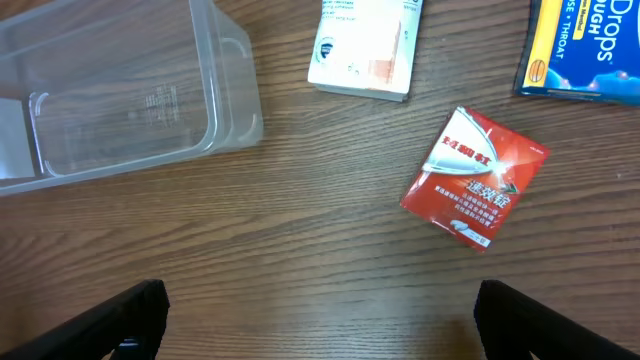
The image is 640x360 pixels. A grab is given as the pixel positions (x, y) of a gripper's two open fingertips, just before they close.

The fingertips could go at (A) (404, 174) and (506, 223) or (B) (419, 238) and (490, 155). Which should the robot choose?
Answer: A

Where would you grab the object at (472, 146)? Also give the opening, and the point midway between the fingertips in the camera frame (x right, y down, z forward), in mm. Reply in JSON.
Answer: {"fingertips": [[414, 151], [520, 205]], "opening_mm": 90, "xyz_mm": [119, -1, 258]}

